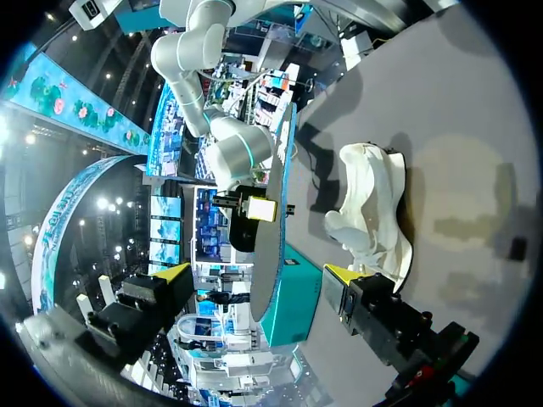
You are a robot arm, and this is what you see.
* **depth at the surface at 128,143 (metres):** 3.92
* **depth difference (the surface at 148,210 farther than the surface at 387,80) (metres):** 5.31
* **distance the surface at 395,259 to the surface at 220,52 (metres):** 0.59
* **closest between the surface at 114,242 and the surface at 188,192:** surface at 114,242
